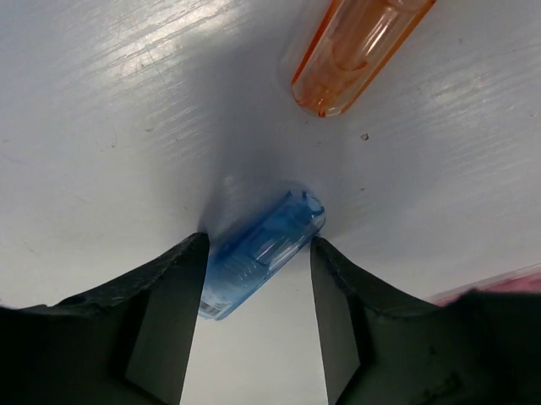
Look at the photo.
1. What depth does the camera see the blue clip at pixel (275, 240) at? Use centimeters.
13.4 centimetres
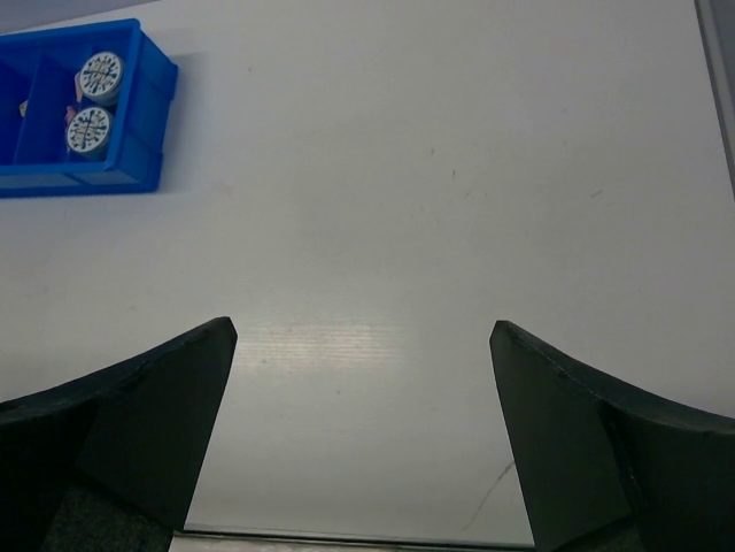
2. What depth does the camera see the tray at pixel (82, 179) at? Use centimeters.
53.4 centimetres
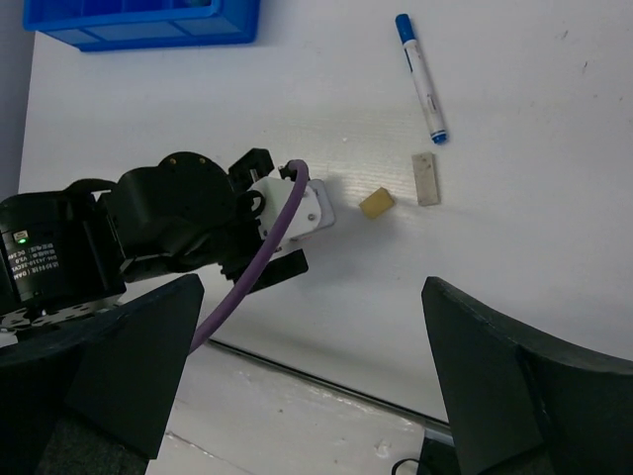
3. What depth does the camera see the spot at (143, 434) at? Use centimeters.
10.4 centimetres
